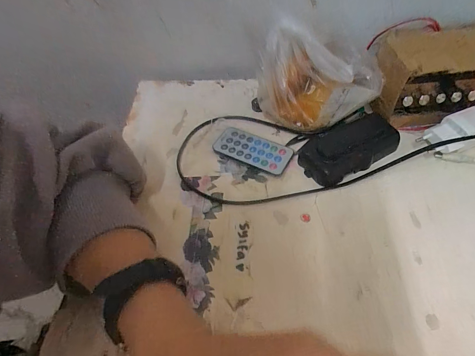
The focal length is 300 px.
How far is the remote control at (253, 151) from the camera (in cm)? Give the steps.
Opposite edges: (218, 136), (288, 164)
True size across the view: about 8.1 cm
Size in pixels = sqrt((288 - 218)^2 + (164 - 136)^2) = 75 px
Depth = focal length * true size / size in pixels = 300 * 8.1 / 75 = 32.4 cm
